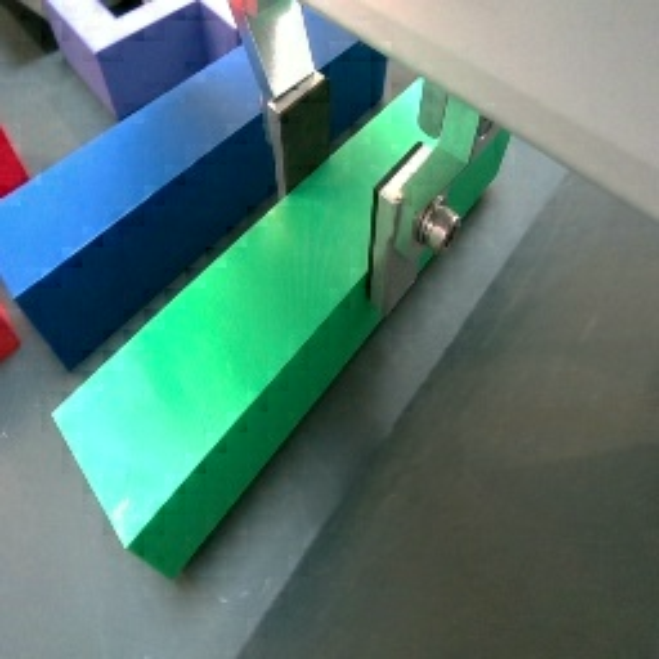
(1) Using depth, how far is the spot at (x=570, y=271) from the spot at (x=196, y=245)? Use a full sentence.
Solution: A string stretched from the spot at (x=570, y=271) to the spot at (x=196, y=245) would measure 15.0 centimeters.
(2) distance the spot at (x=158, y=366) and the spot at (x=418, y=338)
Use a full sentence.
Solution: The real-world distance between the spot at (x=158, y=366) and the spot at (x=418, y=338) is approximately 10.2 centimeters.
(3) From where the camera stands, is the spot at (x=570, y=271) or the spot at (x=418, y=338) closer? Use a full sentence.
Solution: The nearer to the camera, of the spot at (x=570, y=271) and the spot at (x=418, y=338), is the spot at (x=570, y=271).
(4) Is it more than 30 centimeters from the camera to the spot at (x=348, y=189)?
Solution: No.
